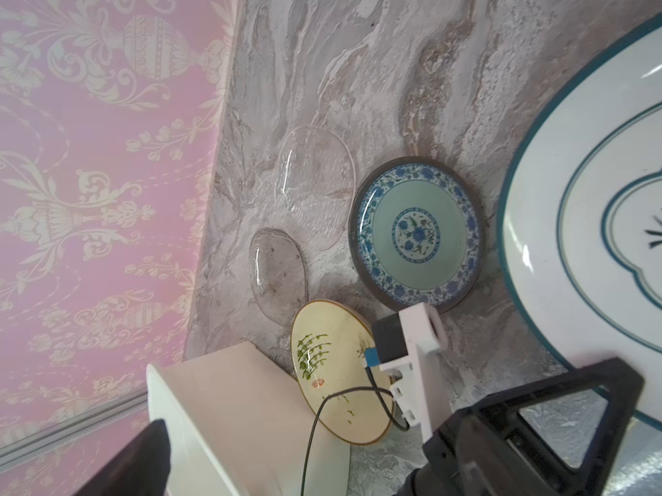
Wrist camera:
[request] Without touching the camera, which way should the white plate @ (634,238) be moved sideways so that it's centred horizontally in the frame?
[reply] Left
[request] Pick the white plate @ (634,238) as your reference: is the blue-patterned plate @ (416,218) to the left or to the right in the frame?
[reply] Left
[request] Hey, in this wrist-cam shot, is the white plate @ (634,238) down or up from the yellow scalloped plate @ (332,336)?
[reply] Up
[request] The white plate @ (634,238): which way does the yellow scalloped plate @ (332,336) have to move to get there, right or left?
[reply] Right
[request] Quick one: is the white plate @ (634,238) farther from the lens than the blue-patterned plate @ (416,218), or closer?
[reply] Closer
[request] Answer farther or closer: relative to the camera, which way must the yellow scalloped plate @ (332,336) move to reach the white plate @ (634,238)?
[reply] Closer
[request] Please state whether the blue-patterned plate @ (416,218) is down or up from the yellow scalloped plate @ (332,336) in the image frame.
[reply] Up
